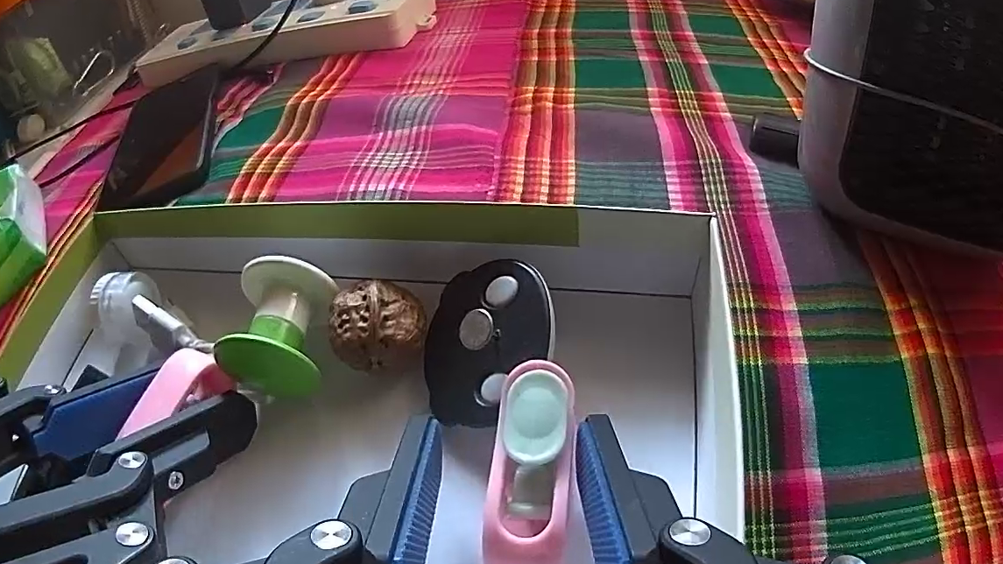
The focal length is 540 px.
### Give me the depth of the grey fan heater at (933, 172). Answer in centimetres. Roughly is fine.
13 centimetres.

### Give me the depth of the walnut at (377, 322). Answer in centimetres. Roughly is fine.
14 centimetres.

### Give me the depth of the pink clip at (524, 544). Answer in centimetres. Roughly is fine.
10 centimetres.

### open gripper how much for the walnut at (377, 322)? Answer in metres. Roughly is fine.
0.03 metres.

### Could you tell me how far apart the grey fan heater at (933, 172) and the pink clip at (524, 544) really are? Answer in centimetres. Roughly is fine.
17 centimetres.

